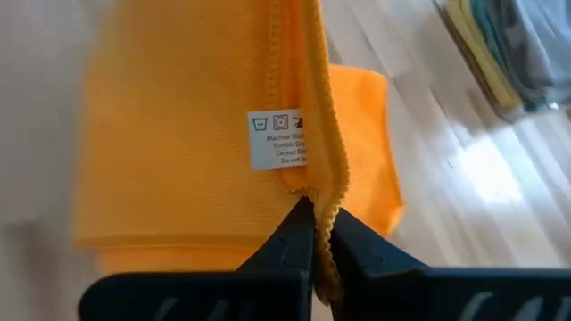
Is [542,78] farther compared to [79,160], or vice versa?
[542,78]

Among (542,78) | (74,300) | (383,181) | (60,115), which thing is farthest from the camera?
(542,78)

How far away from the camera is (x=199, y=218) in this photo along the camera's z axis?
17.3 cm

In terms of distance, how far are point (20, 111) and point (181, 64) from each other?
3.93 inches

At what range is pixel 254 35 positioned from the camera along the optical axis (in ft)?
0.608

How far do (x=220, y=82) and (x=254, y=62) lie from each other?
0.026 metres

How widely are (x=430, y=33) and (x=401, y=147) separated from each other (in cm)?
15.6

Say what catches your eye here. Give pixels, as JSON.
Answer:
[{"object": "white care label", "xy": [278, 139]}]

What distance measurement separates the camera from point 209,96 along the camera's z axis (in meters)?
0.188

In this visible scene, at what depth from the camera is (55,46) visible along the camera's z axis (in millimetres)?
192

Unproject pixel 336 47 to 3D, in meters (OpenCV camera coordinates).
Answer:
(0.046, -0.108, 0.274)

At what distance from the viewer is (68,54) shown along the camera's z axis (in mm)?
193

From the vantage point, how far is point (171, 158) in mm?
180

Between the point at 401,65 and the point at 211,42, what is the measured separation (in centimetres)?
19.9

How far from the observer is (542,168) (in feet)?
1.085

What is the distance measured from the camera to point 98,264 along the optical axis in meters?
0.168

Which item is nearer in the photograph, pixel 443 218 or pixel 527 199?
pixel 443 218

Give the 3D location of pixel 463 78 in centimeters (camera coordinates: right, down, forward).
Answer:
(19.8, -9.5, 32.6)
